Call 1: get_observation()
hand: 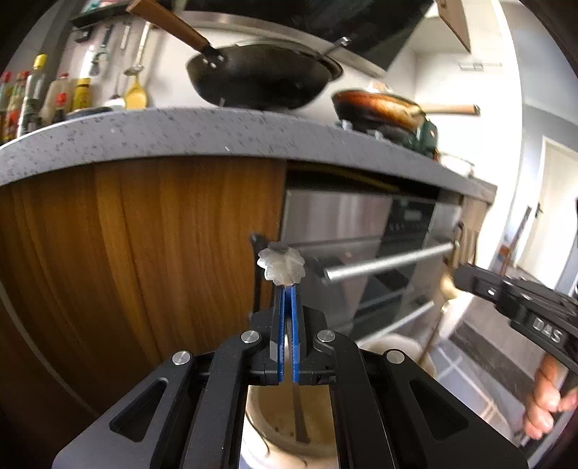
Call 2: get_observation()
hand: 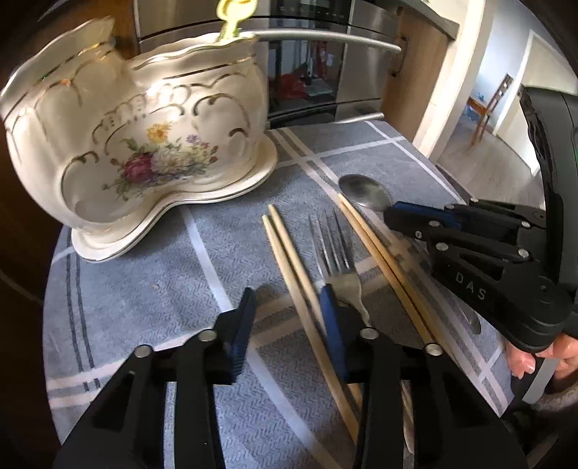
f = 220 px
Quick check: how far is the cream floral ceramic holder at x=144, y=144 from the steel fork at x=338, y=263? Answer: around 136 mm
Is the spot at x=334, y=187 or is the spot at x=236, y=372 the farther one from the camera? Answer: the spot at x=334, y=187
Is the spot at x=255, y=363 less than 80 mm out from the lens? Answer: nope
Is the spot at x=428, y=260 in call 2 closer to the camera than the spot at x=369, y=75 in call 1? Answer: yep
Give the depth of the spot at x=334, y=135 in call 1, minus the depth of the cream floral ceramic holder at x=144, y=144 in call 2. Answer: 134 mm
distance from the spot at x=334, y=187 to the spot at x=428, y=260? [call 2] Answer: around 99 mm
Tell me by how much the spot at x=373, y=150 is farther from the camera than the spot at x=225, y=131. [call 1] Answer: around 79 mm
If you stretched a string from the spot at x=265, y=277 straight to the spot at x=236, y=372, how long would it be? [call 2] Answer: around 72 mm
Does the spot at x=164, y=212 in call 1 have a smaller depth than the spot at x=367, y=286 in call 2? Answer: nope
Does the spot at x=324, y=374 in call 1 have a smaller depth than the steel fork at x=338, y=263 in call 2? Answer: yep
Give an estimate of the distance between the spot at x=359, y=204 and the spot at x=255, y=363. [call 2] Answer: around 139 mm
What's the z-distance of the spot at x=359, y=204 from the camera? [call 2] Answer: around 173 mm
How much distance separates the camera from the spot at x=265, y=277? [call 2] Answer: around 136 mm
